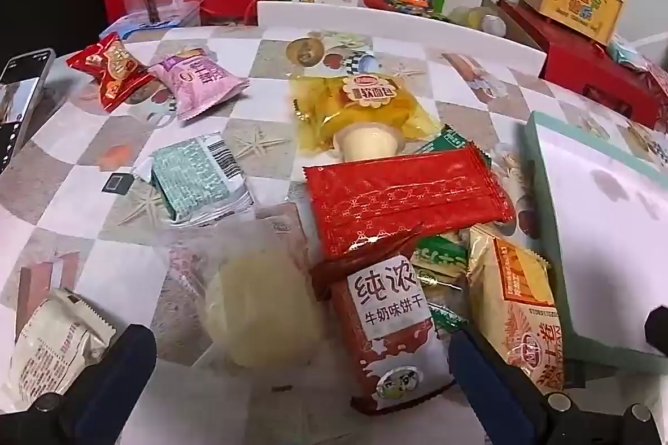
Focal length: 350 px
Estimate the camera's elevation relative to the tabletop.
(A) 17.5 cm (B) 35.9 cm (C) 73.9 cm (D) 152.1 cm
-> A
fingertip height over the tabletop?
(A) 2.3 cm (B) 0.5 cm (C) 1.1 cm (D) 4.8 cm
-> D
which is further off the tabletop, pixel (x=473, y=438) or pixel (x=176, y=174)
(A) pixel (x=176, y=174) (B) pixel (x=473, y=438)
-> A
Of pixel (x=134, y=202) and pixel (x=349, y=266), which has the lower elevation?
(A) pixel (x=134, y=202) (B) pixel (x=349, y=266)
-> A
